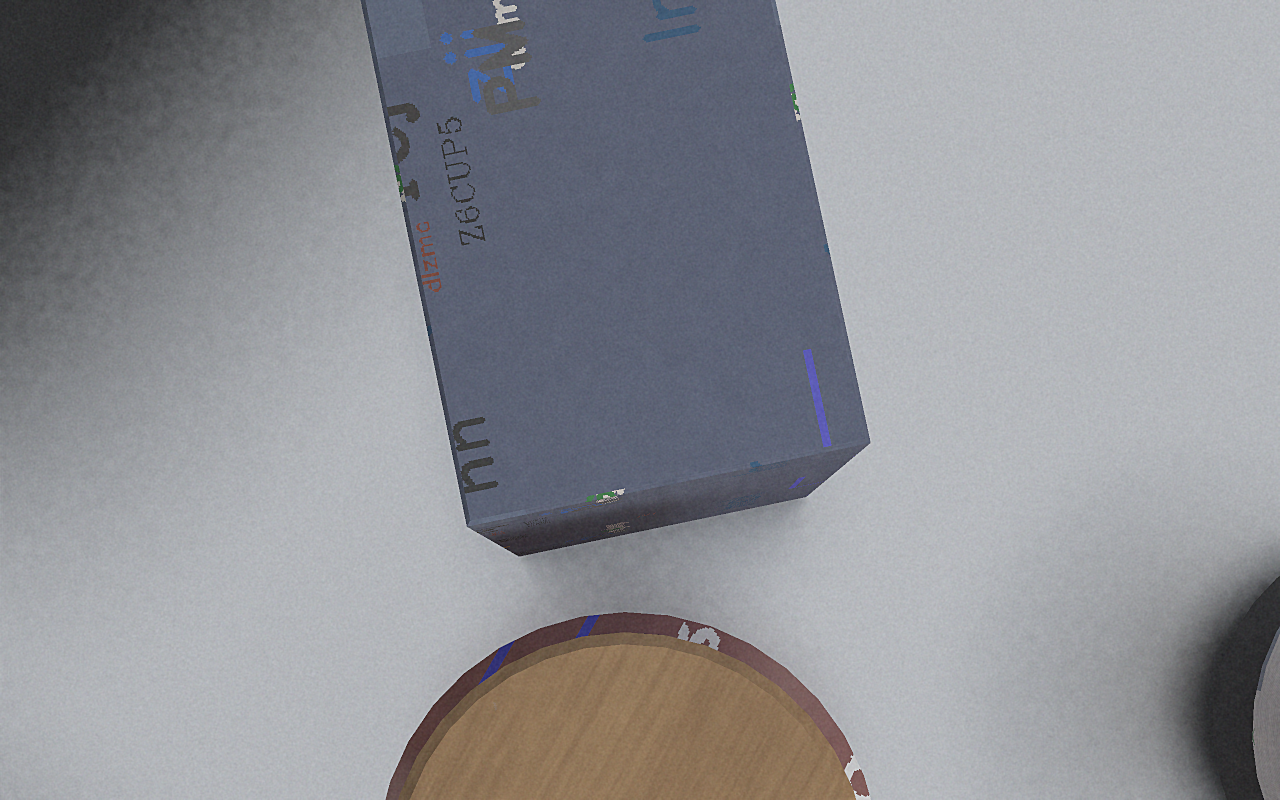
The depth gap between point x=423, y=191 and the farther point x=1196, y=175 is 18 centimetres.
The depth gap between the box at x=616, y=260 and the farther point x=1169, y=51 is 18 centimetres.
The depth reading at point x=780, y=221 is 43 centimetres.
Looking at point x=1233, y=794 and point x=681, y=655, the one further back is point x=1233, y=794.
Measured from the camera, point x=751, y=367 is 43 centimetres away.
